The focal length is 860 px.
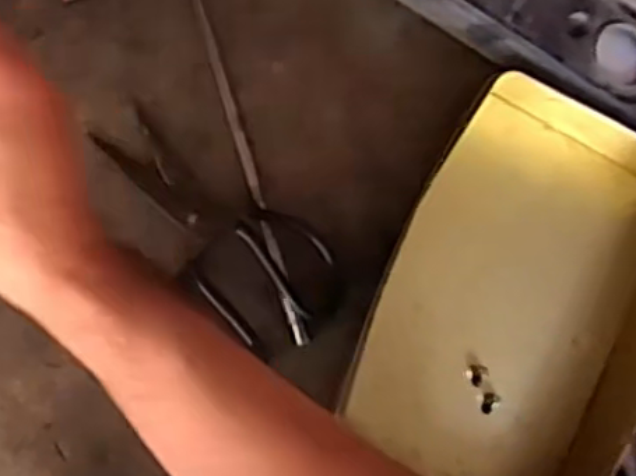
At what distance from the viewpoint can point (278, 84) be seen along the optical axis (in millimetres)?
677

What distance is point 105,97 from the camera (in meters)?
0.637

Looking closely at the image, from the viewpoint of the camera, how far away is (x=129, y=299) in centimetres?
33.2

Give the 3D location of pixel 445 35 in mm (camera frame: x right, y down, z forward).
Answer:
(96, -159, 704)

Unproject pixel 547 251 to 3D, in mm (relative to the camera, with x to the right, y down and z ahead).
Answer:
(179, 13, 714)

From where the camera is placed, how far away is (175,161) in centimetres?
64.1

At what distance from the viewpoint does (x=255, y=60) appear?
0.671 metres

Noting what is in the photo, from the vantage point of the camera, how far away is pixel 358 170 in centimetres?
68.2

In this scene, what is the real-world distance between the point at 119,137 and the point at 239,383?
339 mm

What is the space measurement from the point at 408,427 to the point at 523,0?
35.0cm

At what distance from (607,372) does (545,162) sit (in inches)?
6.85

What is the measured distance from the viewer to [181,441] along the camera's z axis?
343 millimetres

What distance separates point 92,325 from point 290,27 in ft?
1.350

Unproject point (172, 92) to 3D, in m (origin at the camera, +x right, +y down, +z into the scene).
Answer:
(-0.113, -0.109, 0.648)

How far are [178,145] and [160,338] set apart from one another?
0.335 metres

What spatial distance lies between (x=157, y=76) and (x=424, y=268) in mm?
257

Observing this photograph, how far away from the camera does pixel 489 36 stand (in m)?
0.682

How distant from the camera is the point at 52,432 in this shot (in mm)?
615
